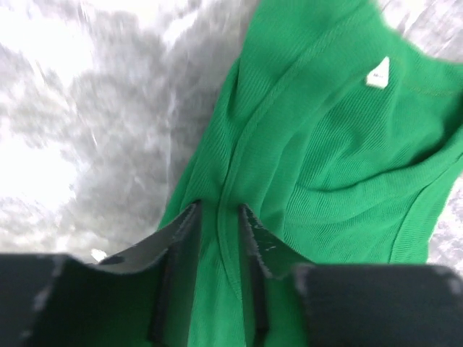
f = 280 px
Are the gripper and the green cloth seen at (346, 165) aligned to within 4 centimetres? no
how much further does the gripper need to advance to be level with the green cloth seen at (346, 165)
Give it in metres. 0.034 metres
